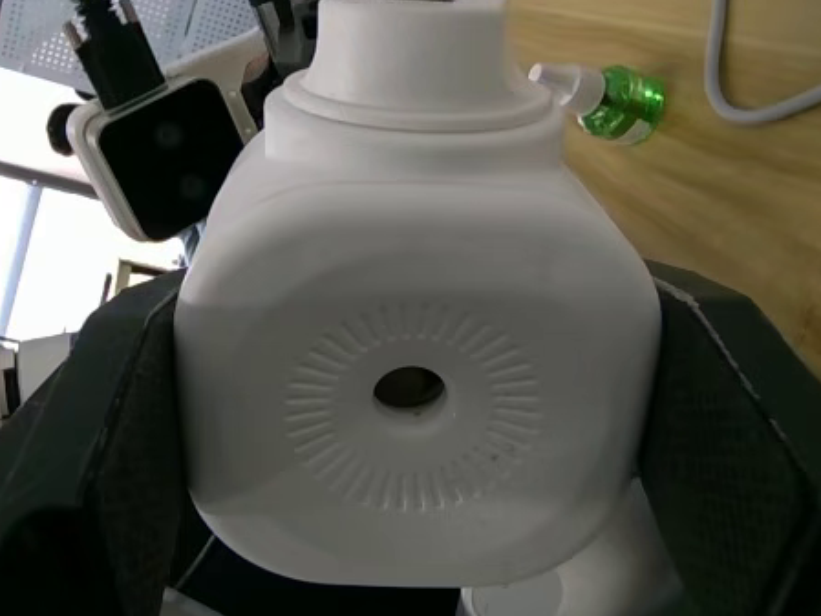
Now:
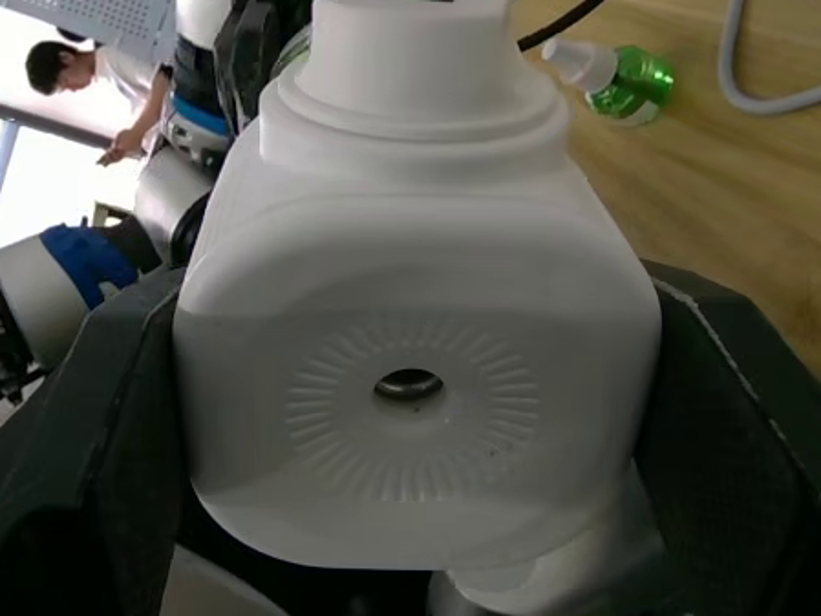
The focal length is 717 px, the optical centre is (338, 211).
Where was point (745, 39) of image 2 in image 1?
[729, 51]
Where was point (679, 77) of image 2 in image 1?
[668, 94]
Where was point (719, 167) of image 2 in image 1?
[714, 180]
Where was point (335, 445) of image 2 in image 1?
moved
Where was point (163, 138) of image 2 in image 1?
moved
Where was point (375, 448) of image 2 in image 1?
moved
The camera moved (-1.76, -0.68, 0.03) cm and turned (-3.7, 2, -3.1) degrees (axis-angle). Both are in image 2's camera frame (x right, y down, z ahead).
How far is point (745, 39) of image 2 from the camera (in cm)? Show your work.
Match in image 1: (729, 51)
Lens distortion: small
With the camera's turn undone = (729, 51) rotated by (3.7, -2, 3.1) degrees = (712, 26)
Shift in x = 712 - 745 = -33 px
Pixels from centre = 712 - 338 = 374 px
Depth = (focal length * move right - pixels from centre * move ahead) / shift = (717 * (-1.76) - 374 * 0.03) / (-33) = (-1261.92 - 11.22) / (-33) = -1273.14 / (-33) = 38.6 cm
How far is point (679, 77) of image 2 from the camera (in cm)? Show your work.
Match in image 1: (668, 94)
Lens distortion: small
With the camera's turn undone = (668, 94) rotated by (3.7, -2, 3.1) degrees = (649, 66)
Shift in x = 649 - 679 = -30 px
Pixels from centre = 649 - 338 = 311 px
Depth = (focal length * move right - pixels from centre * move ahead) / shift = (717 * (-1.76) - 311 * 0.03) / (-30) = (-1261.92 - 9.33) / (-30) = -1271.25 / (-30) = 42.4 cm
